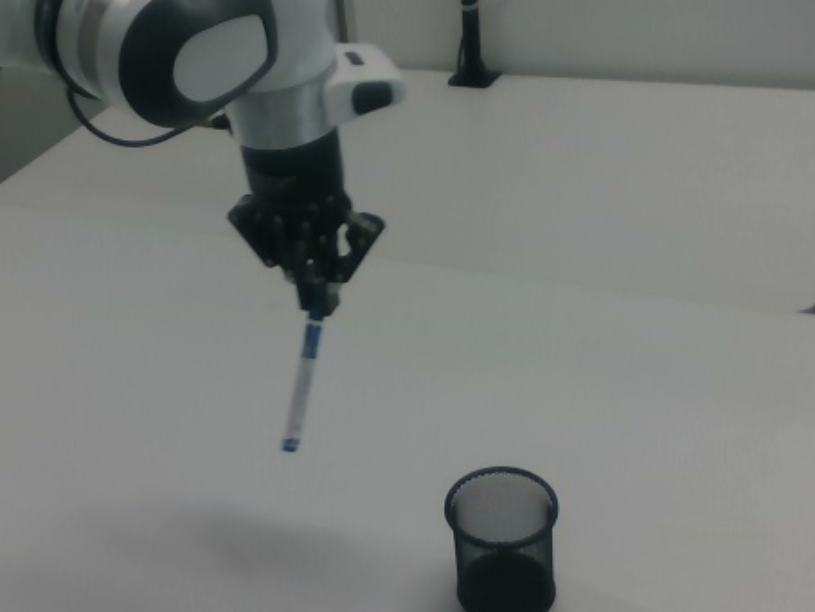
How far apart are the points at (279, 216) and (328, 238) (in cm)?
4.1
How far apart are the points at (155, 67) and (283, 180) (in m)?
0.167
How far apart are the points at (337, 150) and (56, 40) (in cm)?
22.0
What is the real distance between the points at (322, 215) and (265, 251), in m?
0.077
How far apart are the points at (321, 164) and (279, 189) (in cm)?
3.6
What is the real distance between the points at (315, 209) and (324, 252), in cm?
4.3
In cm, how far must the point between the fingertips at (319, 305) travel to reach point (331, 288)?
3.5
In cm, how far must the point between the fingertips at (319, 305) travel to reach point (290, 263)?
5.4
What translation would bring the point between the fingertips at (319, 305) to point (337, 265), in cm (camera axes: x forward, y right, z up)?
-4.8, 1.4, 3.2
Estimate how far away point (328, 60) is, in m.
0.760
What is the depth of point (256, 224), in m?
0.885
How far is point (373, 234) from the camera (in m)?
0.832
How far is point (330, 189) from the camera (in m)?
0.813
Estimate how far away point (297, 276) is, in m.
0.897
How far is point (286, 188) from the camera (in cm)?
79.9
